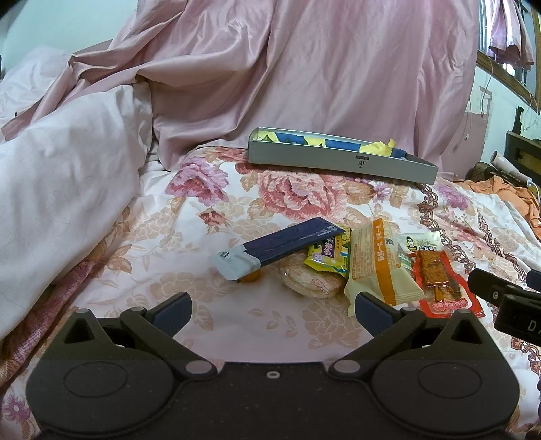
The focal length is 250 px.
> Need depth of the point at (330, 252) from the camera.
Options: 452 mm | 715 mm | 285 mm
285 mm
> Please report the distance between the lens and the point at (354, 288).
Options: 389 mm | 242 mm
242 mm
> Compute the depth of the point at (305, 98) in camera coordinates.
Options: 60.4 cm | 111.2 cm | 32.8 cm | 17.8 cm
60.4 cm
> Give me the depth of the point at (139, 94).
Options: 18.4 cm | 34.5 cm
34.5 cm
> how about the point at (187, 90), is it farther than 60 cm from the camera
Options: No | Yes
No
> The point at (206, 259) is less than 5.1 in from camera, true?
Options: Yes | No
No
